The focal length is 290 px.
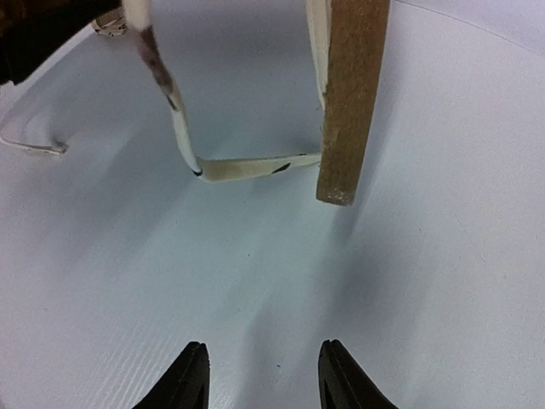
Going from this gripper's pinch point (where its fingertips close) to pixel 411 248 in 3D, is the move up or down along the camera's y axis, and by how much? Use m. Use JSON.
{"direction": "up", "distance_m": 0.026}

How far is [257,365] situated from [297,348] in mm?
23

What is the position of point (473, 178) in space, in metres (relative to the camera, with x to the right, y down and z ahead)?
(0.157, -0.020, 0.184)

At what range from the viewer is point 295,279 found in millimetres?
162

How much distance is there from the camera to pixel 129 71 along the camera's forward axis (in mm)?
319

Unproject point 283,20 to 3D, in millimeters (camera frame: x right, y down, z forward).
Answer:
(22, -248, 341)

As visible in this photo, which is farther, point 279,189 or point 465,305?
point 279,189

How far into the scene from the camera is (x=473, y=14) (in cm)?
34.6

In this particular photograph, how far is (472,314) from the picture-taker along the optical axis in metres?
0.135

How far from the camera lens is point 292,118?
0.233 m

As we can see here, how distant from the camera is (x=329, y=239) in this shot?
6.83 inches

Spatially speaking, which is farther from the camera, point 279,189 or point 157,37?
point 157,37

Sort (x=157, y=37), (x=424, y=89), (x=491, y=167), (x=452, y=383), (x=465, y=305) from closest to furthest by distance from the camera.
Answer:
(x=452, y=383) < (x=465, y=305) < (x=491, y=167) < (x=424, y=89) < (x=157, y=37)

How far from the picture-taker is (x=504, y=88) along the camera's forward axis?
24.0 cm

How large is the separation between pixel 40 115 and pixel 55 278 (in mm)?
269

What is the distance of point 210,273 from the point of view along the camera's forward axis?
170 millimetres

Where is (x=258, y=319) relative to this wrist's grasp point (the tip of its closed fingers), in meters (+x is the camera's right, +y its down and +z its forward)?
(-0.004, 0.010, 0.059)

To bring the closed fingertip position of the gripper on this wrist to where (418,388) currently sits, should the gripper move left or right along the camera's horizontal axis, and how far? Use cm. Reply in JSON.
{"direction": "right", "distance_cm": 8.1}

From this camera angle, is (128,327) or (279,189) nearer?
(128,327)

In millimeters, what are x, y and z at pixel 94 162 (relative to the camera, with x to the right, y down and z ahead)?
(-159, -39, 236)

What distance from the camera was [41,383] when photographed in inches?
5.32

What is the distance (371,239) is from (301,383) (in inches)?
3.66

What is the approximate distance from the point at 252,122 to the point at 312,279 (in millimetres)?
138

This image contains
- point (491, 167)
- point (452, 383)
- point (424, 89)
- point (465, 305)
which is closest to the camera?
point (452, 383)

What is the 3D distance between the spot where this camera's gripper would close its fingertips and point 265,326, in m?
0.059

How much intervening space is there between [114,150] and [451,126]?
11.85 inches

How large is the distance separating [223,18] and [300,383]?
0.445m
